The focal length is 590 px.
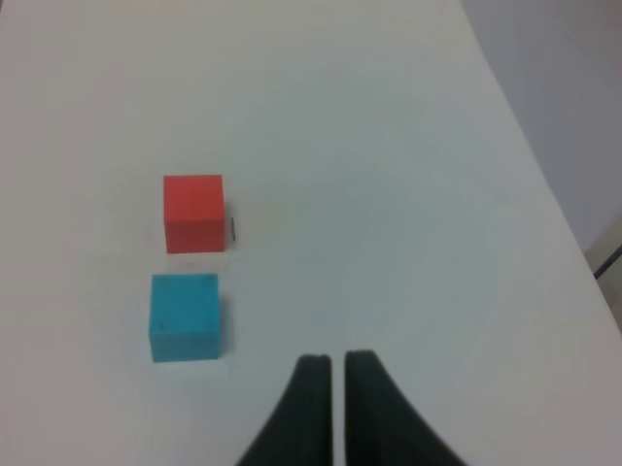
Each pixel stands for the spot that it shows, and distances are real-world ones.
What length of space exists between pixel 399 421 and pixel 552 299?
406 mm

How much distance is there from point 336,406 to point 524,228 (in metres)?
0.43

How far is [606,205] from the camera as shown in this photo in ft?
1.62

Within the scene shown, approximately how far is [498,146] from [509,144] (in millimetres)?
13

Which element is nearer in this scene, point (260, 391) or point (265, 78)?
point (260, 391)

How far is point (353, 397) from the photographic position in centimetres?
9.7

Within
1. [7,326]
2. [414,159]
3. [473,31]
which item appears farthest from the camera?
[473,31]

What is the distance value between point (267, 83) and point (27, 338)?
0.31 metres

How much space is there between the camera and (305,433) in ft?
0.28

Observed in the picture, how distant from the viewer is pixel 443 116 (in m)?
0.57

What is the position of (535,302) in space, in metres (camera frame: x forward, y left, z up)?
(0.452, -0.169, -0.052)

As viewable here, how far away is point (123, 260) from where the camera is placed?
415mm

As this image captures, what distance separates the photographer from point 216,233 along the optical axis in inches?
16.39

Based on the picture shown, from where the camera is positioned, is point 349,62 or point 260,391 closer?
point 260,391

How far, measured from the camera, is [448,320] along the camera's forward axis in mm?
429

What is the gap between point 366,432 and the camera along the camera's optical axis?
8.6cm

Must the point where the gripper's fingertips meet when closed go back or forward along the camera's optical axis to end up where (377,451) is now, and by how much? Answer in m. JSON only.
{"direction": "back", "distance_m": 0.039}

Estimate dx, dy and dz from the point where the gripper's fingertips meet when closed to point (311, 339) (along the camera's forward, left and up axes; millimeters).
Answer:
(281, 4, -42)

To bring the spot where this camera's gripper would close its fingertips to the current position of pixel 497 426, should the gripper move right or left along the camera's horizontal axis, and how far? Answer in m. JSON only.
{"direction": "right", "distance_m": 0.116}

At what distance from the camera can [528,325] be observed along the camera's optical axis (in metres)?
0.44

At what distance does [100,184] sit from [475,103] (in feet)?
1.21

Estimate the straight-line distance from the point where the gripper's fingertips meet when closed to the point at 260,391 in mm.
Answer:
264

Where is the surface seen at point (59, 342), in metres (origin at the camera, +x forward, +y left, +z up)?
(0.371, 0.157, -0.067)

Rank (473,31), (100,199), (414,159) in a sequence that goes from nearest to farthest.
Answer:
(100,199) < (414,159) < (473,31)

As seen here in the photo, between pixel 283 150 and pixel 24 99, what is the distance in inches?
8.57

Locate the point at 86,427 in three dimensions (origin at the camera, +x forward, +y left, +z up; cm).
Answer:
(34.2, 12.9, -11.1)

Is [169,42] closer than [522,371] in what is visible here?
No
